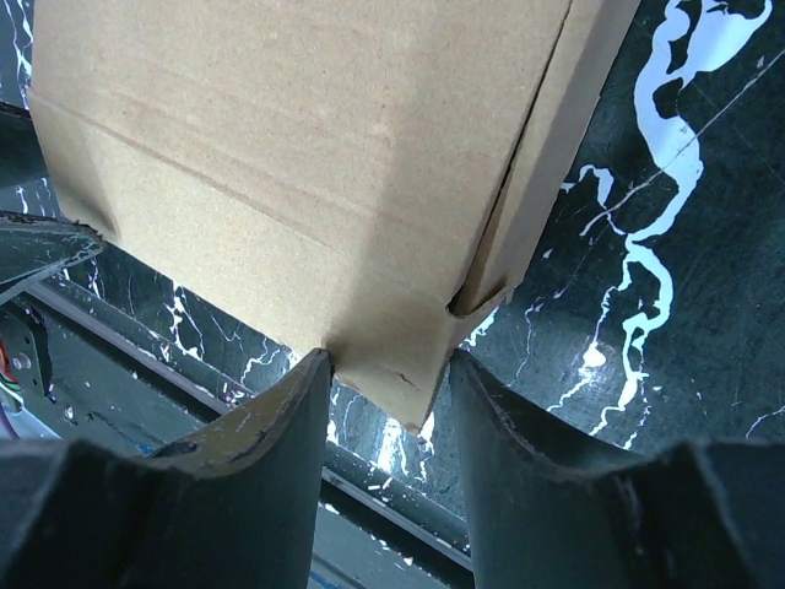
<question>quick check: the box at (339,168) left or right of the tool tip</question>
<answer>Left.</answer>
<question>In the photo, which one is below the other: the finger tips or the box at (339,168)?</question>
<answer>The finger tips.</answer>
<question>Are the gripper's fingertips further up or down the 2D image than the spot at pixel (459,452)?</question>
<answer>Up.</answer>
